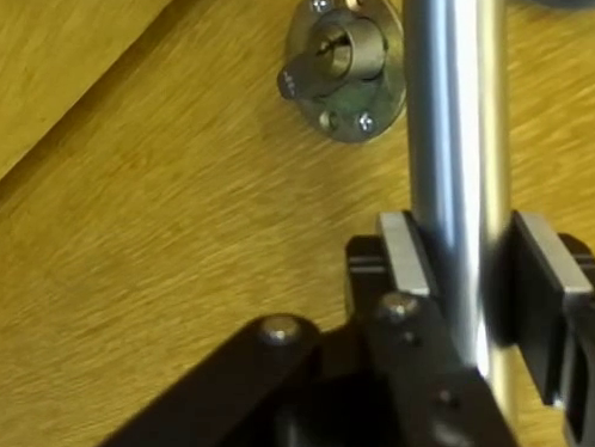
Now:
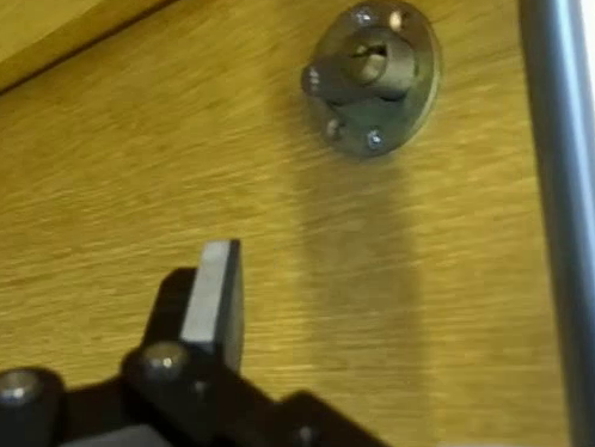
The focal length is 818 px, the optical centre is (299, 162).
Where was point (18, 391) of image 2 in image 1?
on the gripper
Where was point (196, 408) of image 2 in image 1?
on the gripper
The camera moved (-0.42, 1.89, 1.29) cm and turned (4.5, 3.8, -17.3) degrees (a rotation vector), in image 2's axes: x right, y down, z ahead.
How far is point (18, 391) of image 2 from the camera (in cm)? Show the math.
In image 1: it moves with the camera, so can't triangulate
Depth by eye ≈ 10.5 cm
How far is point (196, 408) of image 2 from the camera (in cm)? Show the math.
In image 1: it moves with the camera, so can't triangulate
Depth by eye ≈ 10.2 cm
